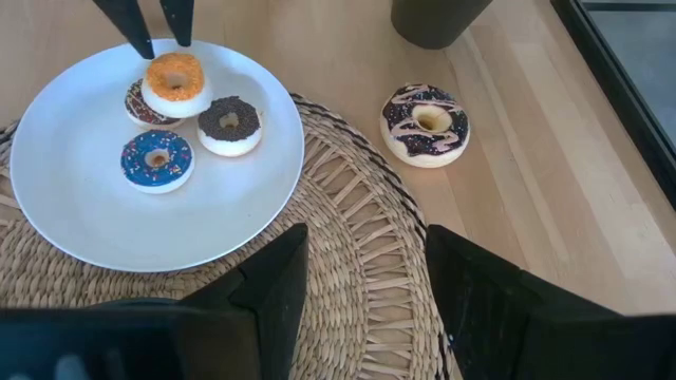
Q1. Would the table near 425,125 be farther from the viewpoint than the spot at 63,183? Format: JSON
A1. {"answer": true}

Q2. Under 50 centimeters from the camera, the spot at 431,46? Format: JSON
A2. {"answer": true}

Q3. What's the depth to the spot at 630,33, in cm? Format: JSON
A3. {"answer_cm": 207.2}

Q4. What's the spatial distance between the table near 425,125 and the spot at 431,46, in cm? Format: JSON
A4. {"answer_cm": 12.8}

